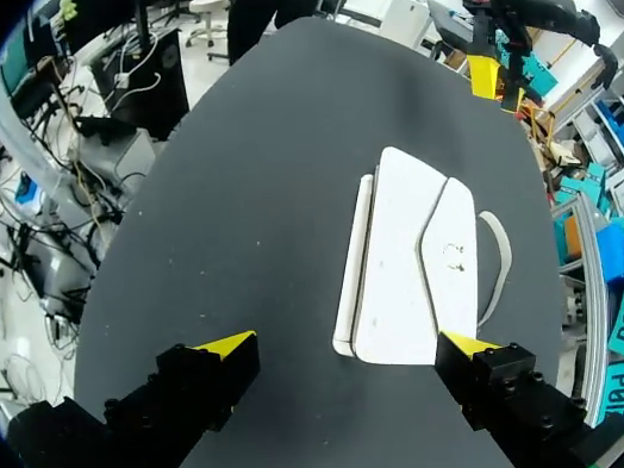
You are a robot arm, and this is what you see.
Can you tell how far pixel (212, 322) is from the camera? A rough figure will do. 20 centimeters
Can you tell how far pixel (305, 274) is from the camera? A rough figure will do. 24 centimeters
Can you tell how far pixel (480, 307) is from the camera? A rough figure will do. 25 centimeters
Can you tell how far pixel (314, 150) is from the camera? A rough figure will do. 29 centimeters
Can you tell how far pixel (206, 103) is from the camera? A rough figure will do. 30 centimeters
